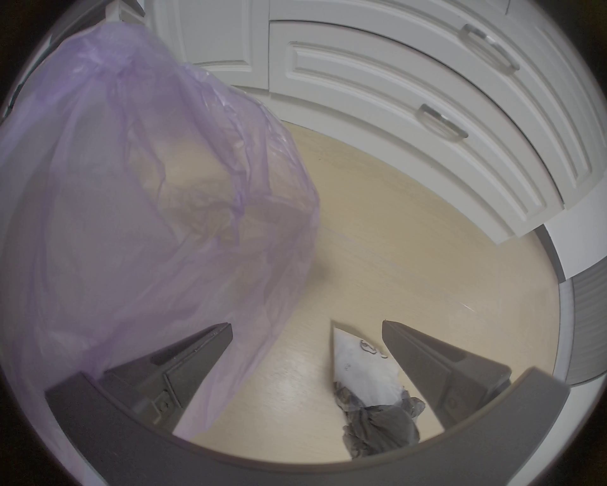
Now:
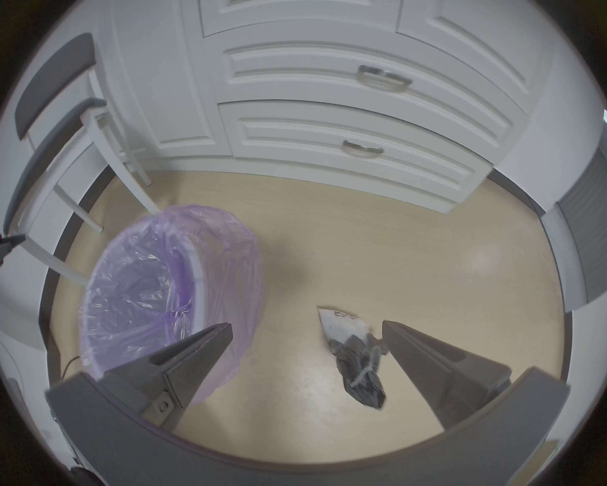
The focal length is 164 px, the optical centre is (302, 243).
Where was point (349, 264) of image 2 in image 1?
[390, 270]
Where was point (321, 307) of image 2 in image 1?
[339, 325]
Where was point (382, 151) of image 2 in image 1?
[466, 136]
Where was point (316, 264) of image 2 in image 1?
[345, 257]
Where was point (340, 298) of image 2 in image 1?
[367, 318]
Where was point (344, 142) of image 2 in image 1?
[422, 107]
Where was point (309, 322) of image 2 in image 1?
[312, 342]
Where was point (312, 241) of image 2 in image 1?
[346, 222]
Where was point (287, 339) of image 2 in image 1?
[270, 358]
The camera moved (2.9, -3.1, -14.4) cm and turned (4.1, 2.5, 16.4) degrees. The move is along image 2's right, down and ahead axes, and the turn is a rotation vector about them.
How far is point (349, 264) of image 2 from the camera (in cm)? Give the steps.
Match in image 1: (390, 270)
Lens distortion: too large to triangulate
Depth by eye ≈ 40.5 cm
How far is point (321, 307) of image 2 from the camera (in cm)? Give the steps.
Match in image 1: (339, 325)
Lens distortion: small
Without the rotation = (339, 325) rotated by (-4.1, -2.5, -16.4) degrees = (357, 326)
Shift in x = 357 - 321 = 36 px
Pixels from centre = 357 - 302 = 55 px
Depth = (focal length · move right - pixels from centre · move ahead) / shift = (164 · 2.9 - 55 · (-14.4)) / 36 = (475.6 - (-792)) / 36 = 1267.6 / 36 = 35.2 cm
